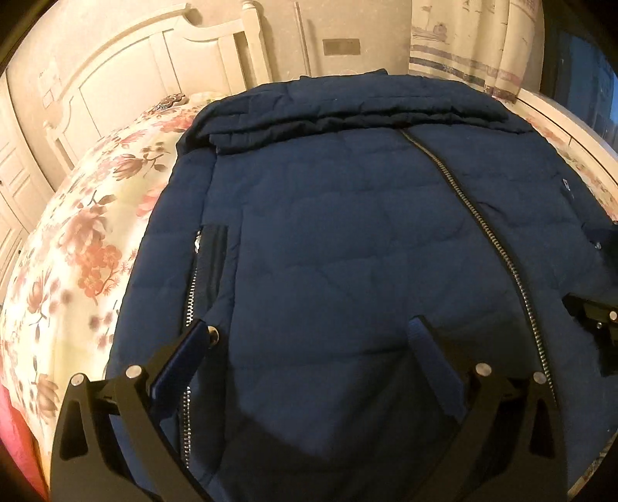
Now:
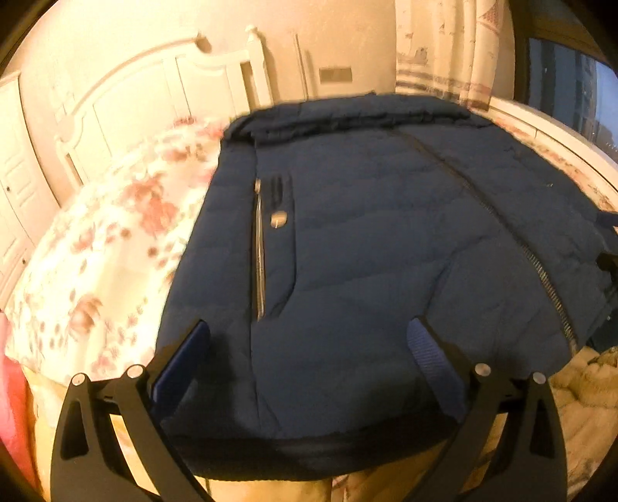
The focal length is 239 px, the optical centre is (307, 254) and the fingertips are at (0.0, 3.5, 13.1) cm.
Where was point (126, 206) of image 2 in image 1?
[67, 255]
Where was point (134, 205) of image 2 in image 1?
[74, 253]
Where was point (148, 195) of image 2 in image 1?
[89, 236]
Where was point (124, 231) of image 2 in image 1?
[64, 295]
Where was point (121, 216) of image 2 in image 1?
[62, 270]
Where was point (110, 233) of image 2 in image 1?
[52, 296]
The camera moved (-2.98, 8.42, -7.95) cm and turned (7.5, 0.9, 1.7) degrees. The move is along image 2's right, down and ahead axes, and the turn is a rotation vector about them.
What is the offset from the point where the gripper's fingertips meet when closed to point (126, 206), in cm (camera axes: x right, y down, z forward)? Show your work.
Same point in image 1: (67, 255)
Lens distortion: too large to triangulate
Estimated depth ≈ 22.4 cm
Right of the camera ≈ -22.0 cm
Down from the camera ≈ -5.8 cm
From the fingertips = (right, down, depth) - fingertips = (-22.0, -5.8, 22.4) - (0.0, 3.5, 13.1) = (-22.0, -9.3, 9.3) cm
Would closing now pinch that exact spot? no
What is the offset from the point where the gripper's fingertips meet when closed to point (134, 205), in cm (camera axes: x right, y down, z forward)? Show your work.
Same point in image 1: (74, 253)
Lens distortion: too large to triangulate
Estimated depth ≈ 22.9 cm
Right of the camera ≈ -21.0 cm
Down from the camera ≈ -6.0 cm
From the fingertips = (right, down, depth) - fingertips = (-21.0, -6.0, 22.9) - (0.0, 3.5, 13.1) = (-21.0, -9.5, 9.8) cm
Would closing now pinch that exact spot? no
